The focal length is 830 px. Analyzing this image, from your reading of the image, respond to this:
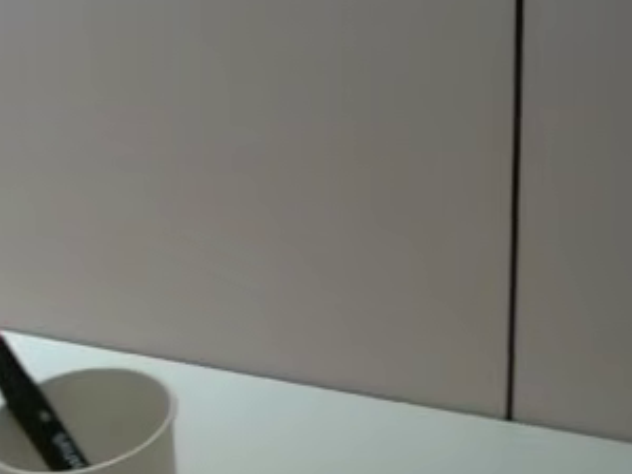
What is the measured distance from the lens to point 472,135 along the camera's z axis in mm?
469

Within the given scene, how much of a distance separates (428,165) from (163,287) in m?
0.231

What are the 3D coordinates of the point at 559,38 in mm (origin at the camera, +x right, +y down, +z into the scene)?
(120, -97, 431)

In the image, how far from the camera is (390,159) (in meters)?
0.496

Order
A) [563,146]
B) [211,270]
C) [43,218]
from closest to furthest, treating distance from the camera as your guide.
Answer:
[563,146] → [211,270] → [43,218]

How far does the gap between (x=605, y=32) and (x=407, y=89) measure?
106 millimetres

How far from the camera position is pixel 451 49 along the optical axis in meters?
0.457

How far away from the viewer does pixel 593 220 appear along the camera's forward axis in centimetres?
45.7

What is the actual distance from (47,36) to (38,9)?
0.059 feet

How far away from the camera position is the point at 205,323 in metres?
0.608

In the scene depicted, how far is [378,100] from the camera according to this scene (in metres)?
0.486

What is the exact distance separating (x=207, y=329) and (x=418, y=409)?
0.167 meters

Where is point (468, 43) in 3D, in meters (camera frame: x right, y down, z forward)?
(0.079, -0.100, 0.452)

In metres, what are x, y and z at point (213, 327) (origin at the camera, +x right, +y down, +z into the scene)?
(-0.076, 0.067, 0.607)

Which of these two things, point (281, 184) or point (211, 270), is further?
point (211, 270)

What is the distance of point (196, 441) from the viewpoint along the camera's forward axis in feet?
1.767

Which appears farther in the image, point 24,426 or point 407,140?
point 407,140

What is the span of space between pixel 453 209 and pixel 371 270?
0.229ft

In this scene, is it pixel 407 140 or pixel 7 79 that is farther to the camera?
pixel 7 79

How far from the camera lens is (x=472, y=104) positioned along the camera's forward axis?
46.3 centimetres

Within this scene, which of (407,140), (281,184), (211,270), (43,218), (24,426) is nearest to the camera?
(24,426)

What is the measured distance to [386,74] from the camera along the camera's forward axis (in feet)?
1.567

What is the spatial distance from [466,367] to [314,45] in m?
0.218
